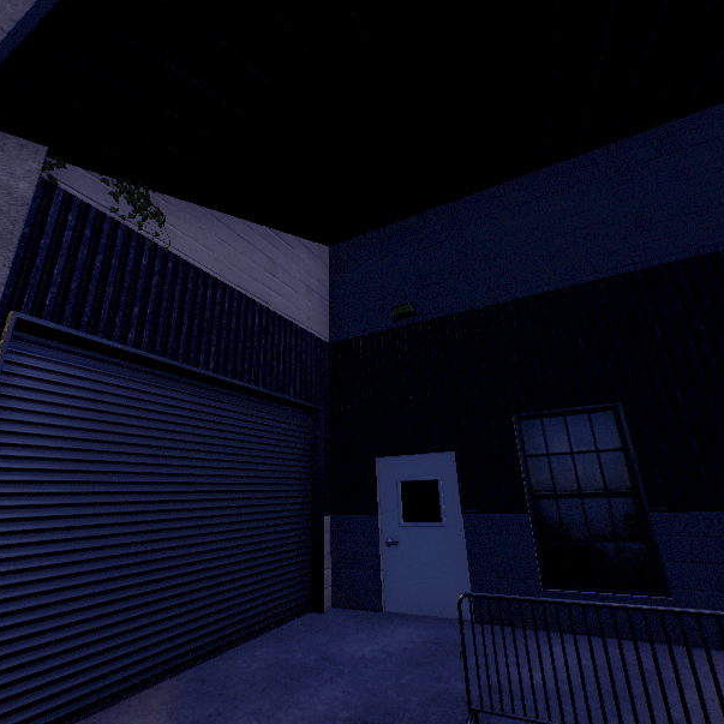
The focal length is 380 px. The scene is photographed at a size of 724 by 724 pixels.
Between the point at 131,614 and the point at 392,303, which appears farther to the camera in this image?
the point at 392,303

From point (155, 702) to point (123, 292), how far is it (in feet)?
14.0

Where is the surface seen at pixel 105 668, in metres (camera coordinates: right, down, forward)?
(-2.51, 2.99, 3.78)

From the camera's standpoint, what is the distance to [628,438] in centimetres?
552

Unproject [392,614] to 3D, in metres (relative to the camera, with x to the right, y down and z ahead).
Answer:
(0.48, 4.10, 6.32)

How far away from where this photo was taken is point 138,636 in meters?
4.10

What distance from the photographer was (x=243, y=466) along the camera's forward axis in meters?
5.82

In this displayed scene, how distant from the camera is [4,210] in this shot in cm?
336

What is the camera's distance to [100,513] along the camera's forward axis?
3.97m

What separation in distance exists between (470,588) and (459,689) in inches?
88.6

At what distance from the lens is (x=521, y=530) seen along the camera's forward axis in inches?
228

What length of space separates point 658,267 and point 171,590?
8023 mm

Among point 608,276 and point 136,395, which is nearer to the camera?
point 136,395

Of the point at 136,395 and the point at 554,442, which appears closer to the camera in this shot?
the point at 136,395

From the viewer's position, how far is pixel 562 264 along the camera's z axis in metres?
6.55

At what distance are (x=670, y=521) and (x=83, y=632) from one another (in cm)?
681

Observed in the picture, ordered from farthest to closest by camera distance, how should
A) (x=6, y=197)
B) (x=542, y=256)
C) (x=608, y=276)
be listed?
(x=542, y=256) > (x=608, y=276) > (x=6, y=197)

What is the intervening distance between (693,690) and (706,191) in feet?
21.2

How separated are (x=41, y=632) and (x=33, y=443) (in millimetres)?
1645

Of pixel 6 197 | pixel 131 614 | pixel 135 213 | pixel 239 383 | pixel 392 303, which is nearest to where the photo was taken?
pixel 6 197

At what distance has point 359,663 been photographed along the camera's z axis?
178 inches

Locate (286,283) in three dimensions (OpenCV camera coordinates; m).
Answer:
(-1.46, -1.52, 7.38)

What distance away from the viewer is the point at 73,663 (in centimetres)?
356
